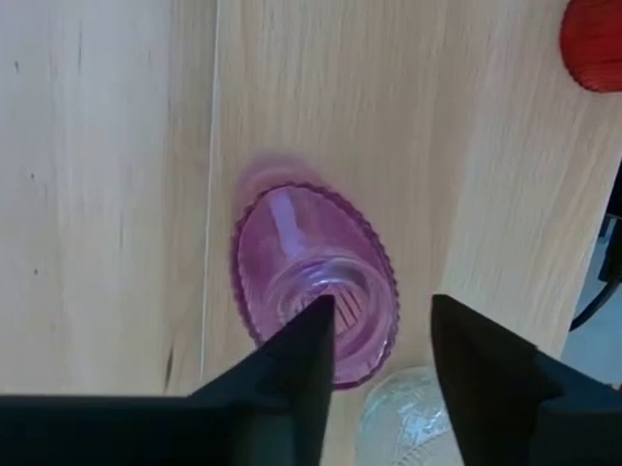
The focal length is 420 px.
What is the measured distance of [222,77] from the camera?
0.526 feet

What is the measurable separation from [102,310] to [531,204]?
22.3 cm

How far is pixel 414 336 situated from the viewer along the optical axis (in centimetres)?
20.9

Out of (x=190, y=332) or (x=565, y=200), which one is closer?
(x=565, y=200)

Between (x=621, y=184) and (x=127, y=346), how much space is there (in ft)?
0.94

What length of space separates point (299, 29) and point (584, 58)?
11.8cm

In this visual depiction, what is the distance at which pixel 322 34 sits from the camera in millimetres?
161

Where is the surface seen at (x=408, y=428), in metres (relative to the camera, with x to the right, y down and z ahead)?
(0.046, 0.092, 0.195)

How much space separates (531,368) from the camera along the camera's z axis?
2.53 inches

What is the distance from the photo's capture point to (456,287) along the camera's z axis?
205 millimetres

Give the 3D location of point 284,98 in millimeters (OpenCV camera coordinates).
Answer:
(-10, -52, 166)

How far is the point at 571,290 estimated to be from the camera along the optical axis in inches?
8.59

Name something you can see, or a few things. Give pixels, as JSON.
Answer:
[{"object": "pink ribbed vase", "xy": [312, 279]}, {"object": "clear vase", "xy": [410, 414]}]

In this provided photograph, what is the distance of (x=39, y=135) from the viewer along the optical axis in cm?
19.6

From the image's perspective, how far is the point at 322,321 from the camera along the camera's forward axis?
0.09 m

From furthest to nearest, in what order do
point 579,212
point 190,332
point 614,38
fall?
point 190,332 > point 579,212 > point 614,38

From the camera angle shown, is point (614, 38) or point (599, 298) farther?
point (599, 298)

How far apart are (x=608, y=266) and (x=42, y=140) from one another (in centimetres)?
30.9
